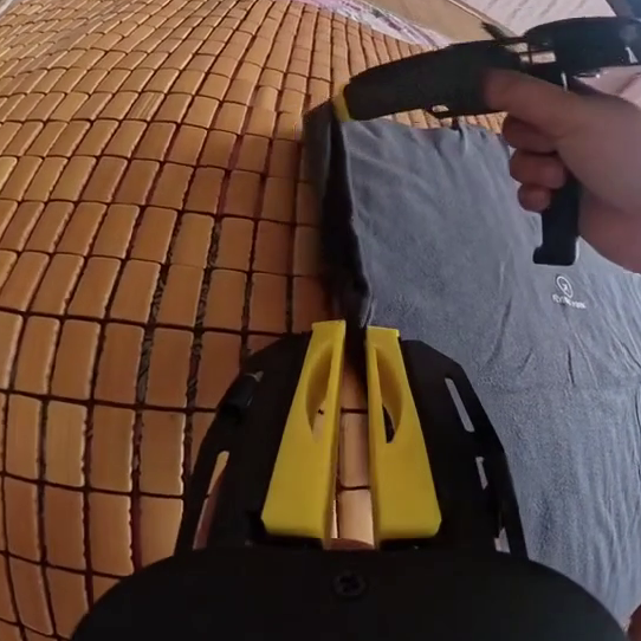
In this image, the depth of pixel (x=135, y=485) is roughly 13 centimetres.
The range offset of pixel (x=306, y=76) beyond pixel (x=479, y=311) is 6 centimetres.
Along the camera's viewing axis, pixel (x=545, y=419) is 21 centimetres out.
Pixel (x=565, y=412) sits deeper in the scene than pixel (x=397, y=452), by 15 centimetres.
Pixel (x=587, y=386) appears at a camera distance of 24 centimetres.
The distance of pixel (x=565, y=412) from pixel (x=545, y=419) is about 3 centimetres.
